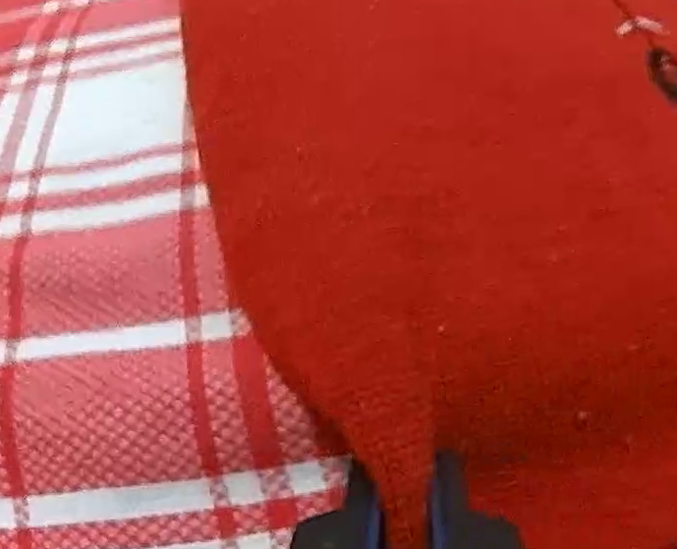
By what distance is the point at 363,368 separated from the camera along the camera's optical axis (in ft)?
0.385

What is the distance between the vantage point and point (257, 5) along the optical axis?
191 mm

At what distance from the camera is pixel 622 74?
0.577 feet

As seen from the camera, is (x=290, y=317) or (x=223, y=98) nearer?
(x=290, y=317)

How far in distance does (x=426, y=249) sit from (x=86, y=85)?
12.4cm

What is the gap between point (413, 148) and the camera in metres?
0.151

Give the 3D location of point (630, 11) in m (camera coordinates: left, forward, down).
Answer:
(-0.113, 0.204, -0.108)

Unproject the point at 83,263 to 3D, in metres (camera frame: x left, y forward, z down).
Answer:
(0.063, 0.138, -0.003)

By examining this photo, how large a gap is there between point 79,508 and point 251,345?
5.1 cm

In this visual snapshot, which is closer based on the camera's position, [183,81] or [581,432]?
[581,432]

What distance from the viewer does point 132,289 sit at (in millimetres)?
134

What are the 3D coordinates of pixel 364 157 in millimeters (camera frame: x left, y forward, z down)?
(-6, 149, -29)

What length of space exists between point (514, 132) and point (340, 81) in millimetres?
51

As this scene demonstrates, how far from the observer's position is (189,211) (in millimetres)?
148

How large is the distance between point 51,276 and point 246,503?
0.238 feet

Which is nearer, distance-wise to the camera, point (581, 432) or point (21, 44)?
point (581, 432)

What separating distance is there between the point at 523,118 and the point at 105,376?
12.7cm

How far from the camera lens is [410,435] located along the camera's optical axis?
0.359 feet

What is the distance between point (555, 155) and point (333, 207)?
2.44 inches

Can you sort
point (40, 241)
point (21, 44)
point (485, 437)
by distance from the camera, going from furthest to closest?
point (21, 44)
point (40, 241)
point (485, 437)

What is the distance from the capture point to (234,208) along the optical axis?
5.62 inches

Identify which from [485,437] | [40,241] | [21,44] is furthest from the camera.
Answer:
[21,44]

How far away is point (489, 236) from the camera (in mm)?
135
